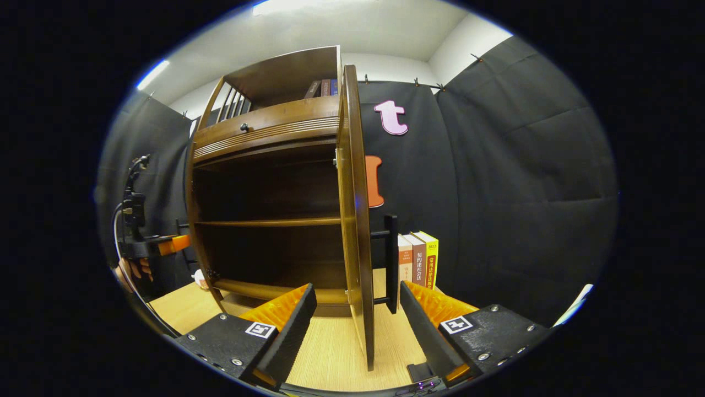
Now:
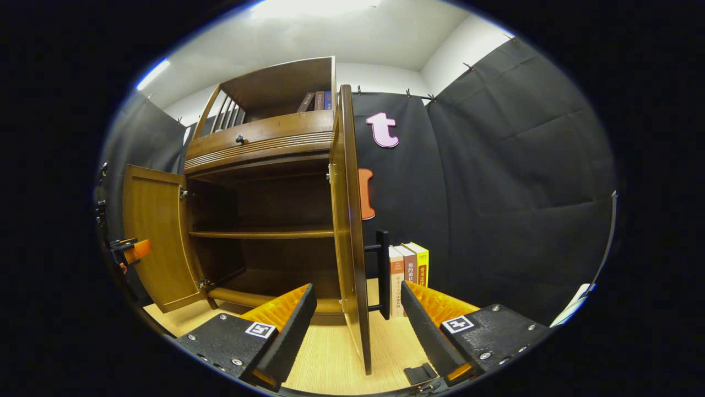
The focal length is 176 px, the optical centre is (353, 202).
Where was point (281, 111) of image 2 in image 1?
[286, 99]
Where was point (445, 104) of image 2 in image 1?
[455, 93]
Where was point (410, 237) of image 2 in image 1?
[419, 226]
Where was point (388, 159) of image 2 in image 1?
[397, 147]
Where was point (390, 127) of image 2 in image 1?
[398, 114]
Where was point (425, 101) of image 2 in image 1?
[434, 90]
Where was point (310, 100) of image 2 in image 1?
[316, 88]
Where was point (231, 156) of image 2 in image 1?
[236, 144]
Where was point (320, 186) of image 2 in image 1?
[327, 173]
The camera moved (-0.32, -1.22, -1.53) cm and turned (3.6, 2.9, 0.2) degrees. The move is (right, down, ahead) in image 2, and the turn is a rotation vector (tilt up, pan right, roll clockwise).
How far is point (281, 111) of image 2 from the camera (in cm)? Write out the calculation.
Match in image 1: (286, 99)
Lens distortion: too large to triangulate
Estimated depth ≈ 85.5 cm
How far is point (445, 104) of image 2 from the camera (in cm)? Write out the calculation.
Match in image 1: (455, 93)
Lens distortion: too large to triangulate
Estimated depth ≈ 93.5 cm
